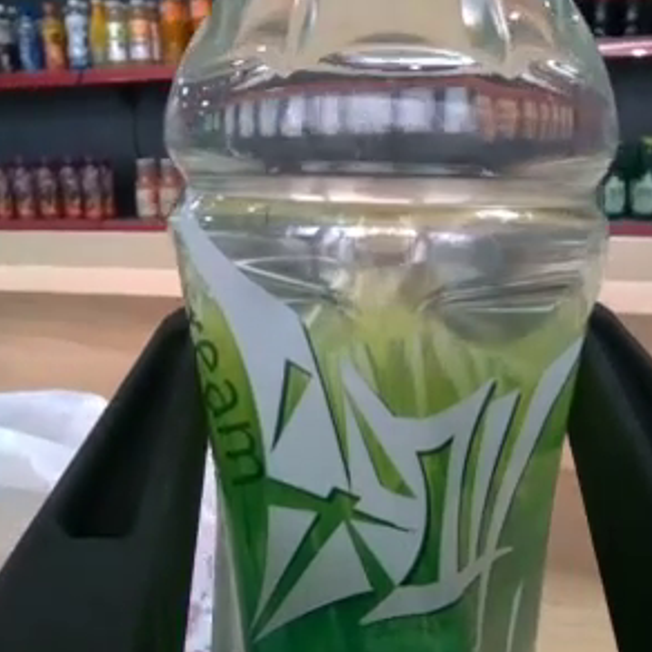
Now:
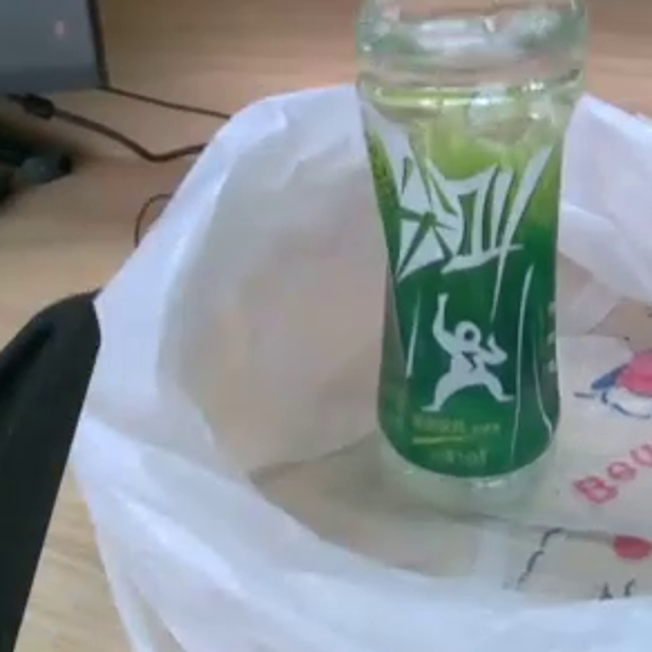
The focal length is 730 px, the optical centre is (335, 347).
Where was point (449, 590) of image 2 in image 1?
out of view
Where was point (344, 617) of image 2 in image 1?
out of view
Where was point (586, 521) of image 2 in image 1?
out of view
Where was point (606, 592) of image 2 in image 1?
out of view
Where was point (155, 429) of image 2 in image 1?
out of view
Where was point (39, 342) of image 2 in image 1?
on the gripper
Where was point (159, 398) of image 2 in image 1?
out of view
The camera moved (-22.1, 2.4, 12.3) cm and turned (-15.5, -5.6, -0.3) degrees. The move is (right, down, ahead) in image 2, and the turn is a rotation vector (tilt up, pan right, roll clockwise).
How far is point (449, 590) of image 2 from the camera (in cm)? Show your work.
In image 1: out of view, so can't triangulate
Depth by eye: about 22.2 cm
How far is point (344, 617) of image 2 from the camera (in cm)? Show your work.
In image 1: out of view, so can't triangulate
Depth by eye: about 18.9 cm
